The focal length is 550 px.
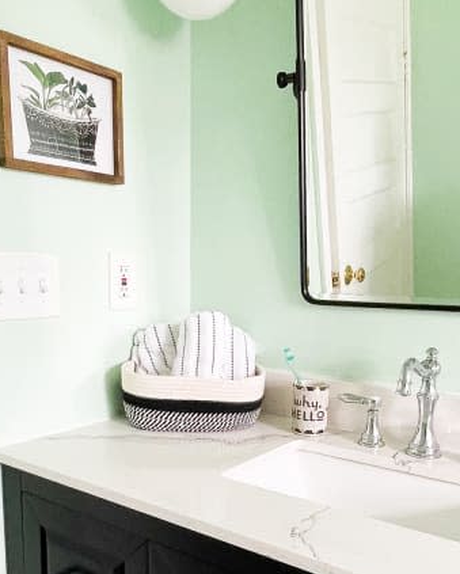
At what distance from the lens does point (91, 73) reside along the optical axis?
45.0 inches

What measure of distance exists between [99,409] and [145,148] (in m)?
0.60

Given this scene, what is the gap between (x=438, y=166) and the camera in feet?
3.54

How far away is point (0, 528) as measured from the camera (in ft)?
3.34

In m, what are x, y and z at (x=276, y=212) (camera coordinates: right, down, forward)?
(0.10, -0.16, 1.28)

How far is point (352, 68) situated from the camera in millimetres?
1159

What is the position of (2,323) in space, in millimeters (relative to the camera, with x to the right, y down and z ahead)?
(-422, 73, 1012)

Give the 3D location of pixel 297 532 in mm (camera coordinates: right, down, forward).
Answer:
(88, 324, 698)

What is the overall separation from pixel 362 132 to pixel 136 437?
773 millimetres

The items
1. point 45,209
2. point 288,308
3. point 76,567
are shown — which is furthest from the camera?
point 288,308

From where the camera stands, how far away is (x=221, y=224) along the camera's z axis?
137cm

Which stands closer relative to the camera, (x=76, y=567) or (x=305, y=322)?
(x=76, y=567)

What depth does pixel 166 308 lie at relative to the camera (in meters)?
1.36

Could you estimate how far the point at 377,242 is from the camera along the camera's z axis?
1149 millimetres

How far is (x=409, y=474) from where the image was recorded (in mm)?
960

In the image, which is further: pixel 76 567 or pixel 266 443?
pixel 266 443

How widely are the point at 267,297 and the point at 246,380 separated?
0.24 m

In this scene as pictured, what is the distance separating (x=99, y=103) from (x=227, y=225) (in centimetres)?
40

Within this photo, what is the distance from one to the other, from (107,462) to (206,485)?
198 millimetres

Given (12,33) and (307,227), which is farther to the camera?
(307,227)

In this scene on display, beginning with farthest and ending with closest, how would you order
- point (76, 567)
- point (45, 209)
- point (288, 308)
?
point (288, 308), point (45, 209), point (76, 567)

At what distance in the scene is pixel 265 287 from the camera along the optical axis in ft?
4.29

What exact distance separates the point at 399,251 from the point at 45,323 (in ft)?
2.37
